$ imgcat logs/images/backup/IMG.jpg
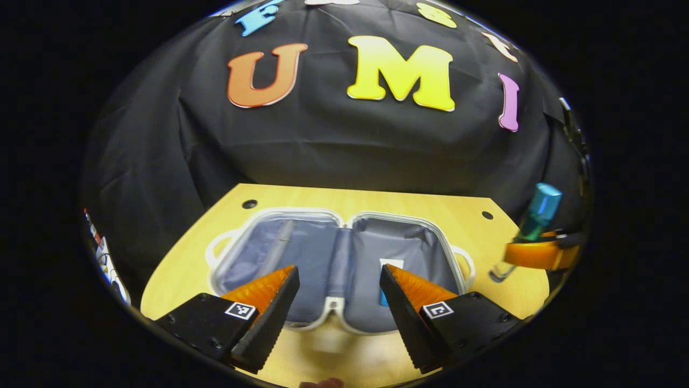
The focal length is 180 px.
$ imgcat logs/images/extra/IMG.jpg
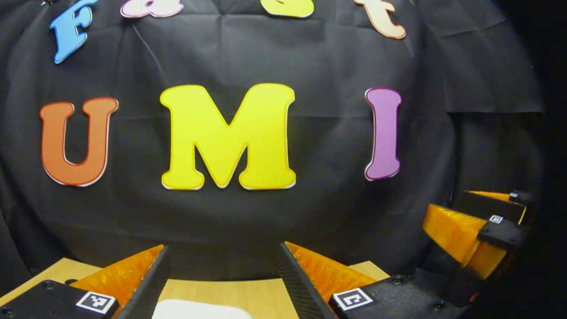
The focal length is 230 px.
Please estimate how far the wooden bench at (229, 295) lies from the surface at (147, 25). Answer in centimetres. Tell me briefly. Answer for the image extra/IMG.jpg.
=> The distance of the wooden bench at (229, 295) from the surface at (147, 25) is about 93.7 cm.
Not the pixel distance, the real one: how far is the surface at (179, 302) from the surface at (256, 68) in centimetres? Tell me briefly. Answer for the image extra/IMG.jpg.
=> From the surface at (179, 302) to the surface at (256, 68) it is 74.0 cm.
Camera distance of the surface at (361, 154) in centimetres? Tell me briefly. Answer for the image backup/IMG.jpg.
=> Along the camera's viewing axis, the surface at (361, 154) is 53.8 cm out.
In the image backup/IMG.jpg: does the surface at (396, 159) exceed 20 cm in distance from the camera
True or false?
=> True
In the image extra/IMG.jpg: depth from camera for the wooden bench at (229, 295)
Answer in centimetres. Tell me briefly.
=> Measured from the camera, the wooden bench at (229, 295) is 49.5 cm away.
